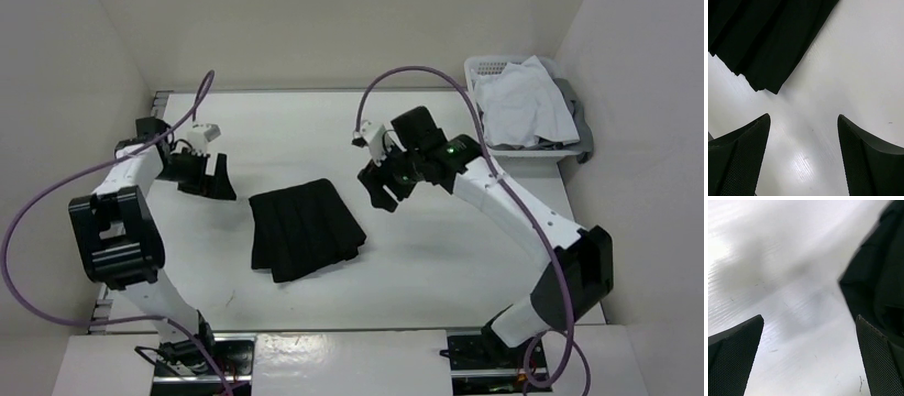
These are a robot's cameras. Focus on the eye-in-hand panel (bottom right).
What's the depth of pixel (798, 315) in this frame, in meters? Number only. 0.227
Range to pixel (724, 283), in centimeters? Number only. 18.7
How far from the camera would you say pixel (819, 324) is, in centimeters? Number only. 24.1
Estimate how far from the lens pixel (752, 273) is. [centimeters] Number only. 19.4
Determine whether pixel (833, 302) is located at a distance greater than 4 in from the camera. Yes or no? Yes.
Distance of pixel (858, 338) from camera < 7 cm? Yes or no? No.
